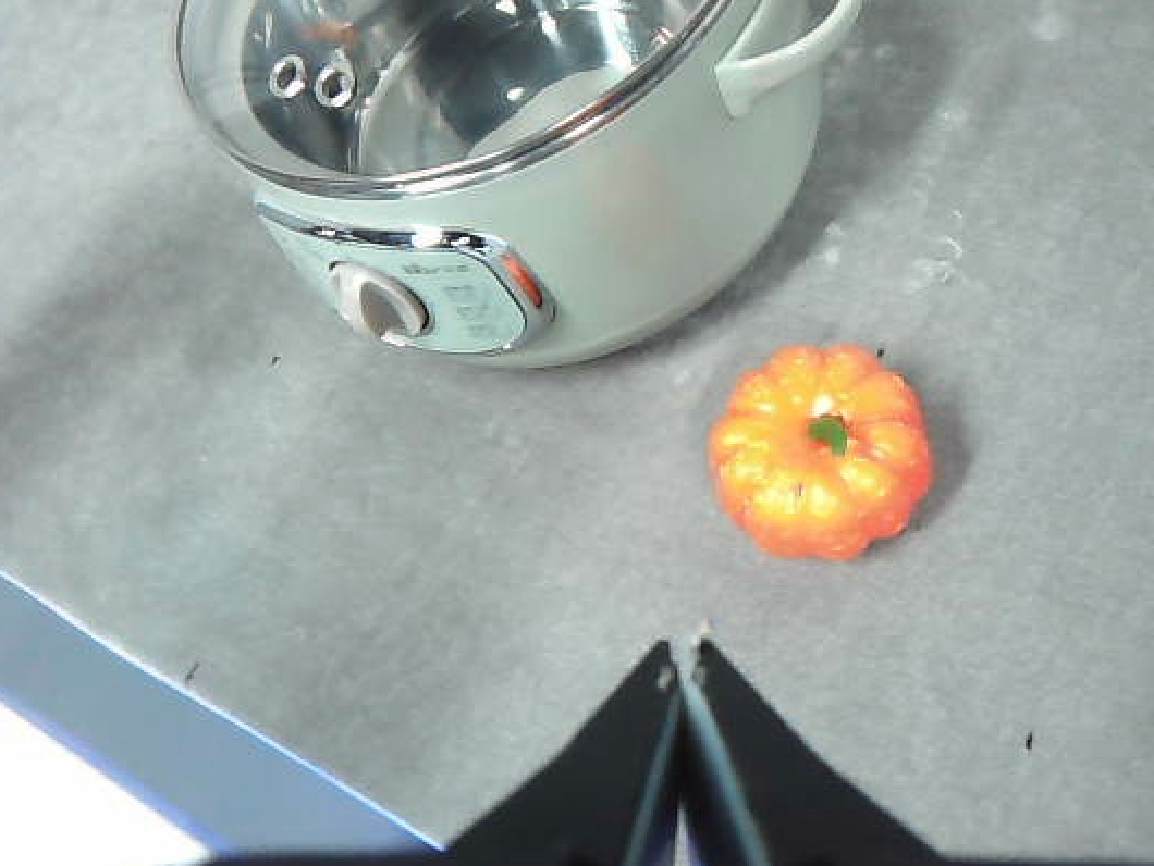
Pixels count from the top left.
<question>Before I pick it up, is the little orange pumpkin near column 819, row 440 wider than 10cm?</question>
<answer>no</answer>
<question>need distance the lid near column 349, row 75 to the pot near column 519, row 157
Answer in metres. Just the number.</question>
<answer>0.201</answer>
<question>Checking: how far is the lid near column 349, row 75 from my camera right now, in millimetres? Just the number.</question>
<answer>471</answer>
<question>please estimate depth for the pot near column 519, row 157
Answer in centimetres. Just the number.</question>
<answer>32.3</answer>
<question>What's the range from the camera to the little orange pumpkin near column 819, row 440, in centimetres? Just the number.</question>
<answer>34.9</answer>
